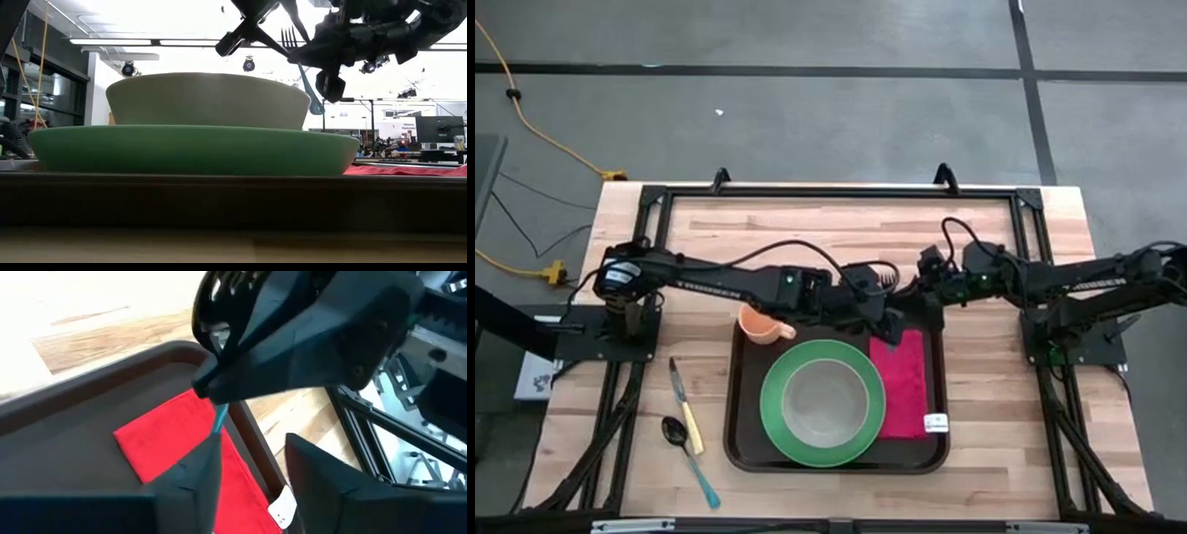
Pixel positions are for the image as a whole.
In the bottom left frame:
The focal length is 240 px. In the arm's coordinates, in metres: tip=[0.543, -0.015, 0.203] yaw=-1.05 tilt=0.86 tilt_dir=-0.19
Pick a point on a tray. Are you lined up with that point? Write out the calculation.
Tray: at (66, 447)
Spot straight below the gripper: (144, 458)
Error right in the image: about -0.069 m
Error up in the image: about 0.010 m
Image right, in the arm's axes = (cos(yaw), sin(yaw)) = (cos(-1.05), sin(-1.05)) = (0.498, -0.867)
Image up, in the arm's axes = (-sin(yaw), cos(yaw)) = (0.867, 0.498)
Move = error right * image right + error up * image up = -0.069 * (0.498, -0.867) + 0.010 * (0.867, 0.498) = (-0.026, 0.065) m
New position = tip + move = (0.543, -0.015) + (-0.026, 0.065) = (0.517, 0.050) m
Distance to move = sqrt((-0.026)^2 + 0.065^2) = 0.070 m
Lined up (within 0.02 m)? 0.070 >= 0.02, so no
